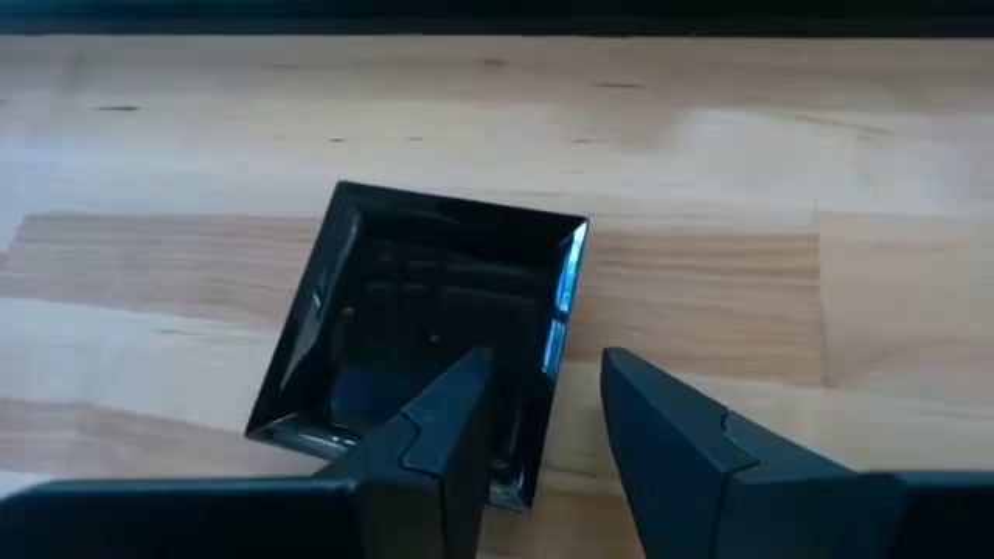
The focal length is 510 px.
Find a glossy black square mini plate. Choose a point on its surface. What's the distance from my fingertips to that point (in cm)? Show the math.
Where the fingertips would meet: pixel (556, 367), depth ~ 10.9 cm
Glossy black square mini plate: pixel (440, 274), depth ~ 12.5 cm
Forward = object depth - fingertip depth = 12.5 - 10.9 = 1.6 cm
Right of the fingertips ~ -2.7 cm
Down from the fingertips ~ -2.0 cm
Distance = sqrt(forward**2 + right**2 + down**2) = sqrt(1.6**2 + (-2.7)**2 + (-2.0)**2) = 3.7 cm
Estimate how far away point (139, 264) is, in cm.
14.6
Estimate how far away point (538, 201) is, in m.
0.136
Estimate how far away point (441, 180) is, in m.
0.142
